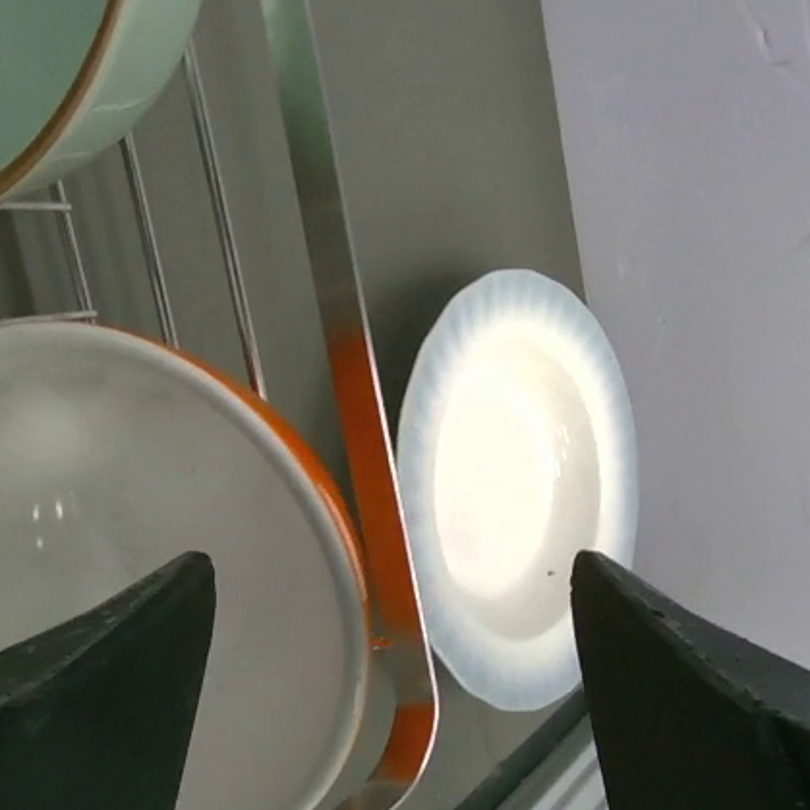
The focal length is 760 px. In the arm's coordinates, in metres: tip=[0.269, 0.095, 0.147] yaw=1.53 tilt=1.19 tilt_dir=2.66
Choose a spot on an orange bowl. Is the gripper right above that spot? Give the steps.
Orange bowl: pixel (66, 517)
Where the gripper would land: (91, 563)
Error right in the image: about -0.033 m
Error up in the image: about 0.012 m
Image right, in the arm's axes = (cos(yaw), sin(yaw)) = (cos(1.53), sin(1.53)) = (0.041, 0.999)
Image up, in the arm's axes = (-sin(yaw), cos(yaw)) = (-0.999, 0.041)
Move = error right * image right + error up * image up = -0.033 * (0.041, 0.999) + 0.012 * (-0.999, 0.041) = (-0.013, -0.032) m
Goal = tip + move = (0.269, 0.095) + (-0.013, -0.032) = (0.256, 0.063) m
Distance to move = sqrt((-0.013)^2 + (-0.032)^2) = 0.035 m
Lined up (within 0.02 m)? 0.035 >= 0.02, so no
